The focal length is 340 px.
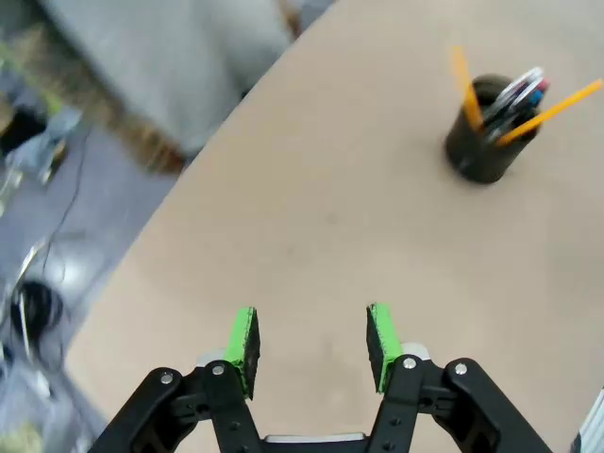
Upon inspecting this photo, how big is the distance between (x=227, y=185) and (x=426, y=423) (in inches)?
13.53

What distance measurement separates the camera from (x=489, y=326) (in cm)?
31.0

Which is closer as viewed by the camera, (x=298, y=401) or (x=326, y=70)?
(x=298, y=401)

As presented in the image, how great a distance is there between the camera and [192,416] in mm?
96

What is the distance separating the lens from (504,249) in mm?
329

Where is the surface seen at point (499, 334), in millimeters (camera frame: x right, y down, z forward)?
(208, 109, 306)

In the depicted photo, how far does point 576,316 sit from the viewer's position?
293mm

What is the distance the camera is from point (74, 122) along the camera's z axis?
1.658 meters

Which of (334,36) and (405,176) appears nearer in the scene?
(405,176)

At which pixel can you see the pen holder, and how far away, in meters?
(488,146), 0.280 meters

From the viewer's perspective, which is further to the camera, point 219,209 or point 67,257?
point 67,257

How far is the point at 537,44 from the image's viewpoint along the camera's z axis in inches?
15.90

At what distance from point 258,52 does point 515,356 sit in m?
0.569

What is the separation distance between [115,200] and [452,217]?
155.5 cm

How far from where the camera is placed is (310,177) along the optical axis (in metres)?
0.383

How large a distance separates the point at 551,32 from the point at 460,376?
642 mm

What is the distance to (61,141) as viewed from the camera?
162.3cm

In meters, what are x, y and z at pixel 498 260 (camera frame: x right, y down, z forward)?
(0.214, 0.032, 0.327)
